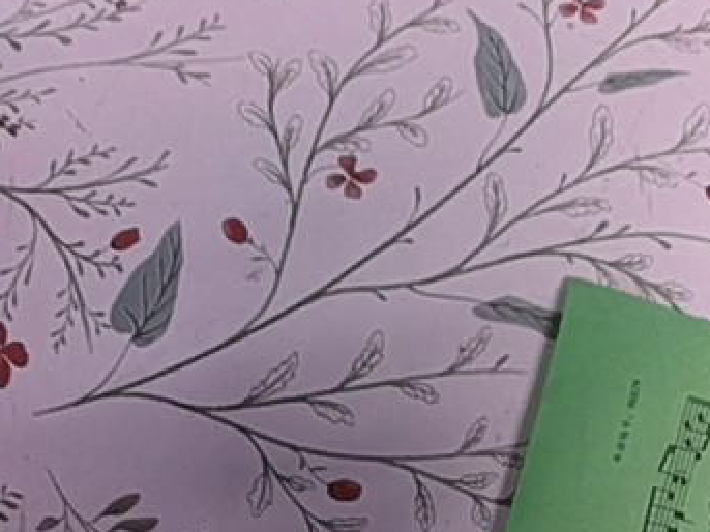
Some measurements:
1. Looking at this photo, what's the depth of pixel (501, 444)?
It's about 16.6cm away.
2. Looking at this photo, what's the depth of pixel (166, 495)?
It's about 16.8cm away.
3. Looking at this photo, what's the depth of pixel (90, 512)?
It's about 16.8cm away.
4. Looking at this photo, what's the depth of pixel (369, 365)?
It's about 17.3cm away.
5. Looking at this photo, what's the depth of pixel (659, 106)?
It's about 18.5cm away.
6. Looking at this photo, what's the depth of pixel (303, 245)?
It's about 18.1cm away.
